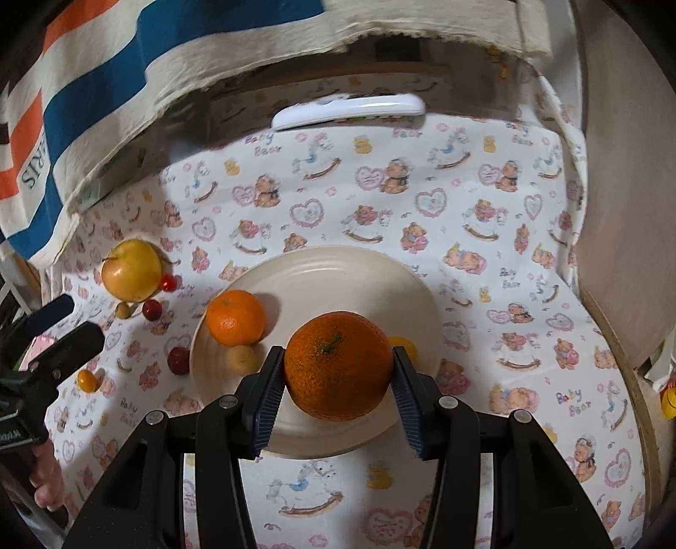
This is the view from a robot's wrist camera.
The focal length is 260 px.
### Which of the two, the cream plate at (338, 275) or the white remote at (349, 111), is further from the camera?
The cream plate.

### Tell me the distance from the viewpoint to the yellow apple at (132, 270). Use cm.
About 24.8 cm.

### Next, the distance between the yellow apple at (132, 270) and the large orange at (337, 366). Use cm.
About 30.1 cm.

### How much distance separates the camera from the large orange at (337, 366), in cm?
About 9.4 cm.

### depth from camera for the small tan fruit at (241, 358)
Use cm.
About 17.9 cm.

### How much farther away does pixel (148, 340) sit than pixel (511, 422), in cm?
About 17.3 cm.

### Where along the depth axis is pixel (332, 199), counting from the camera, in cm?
About 25.5 cm.

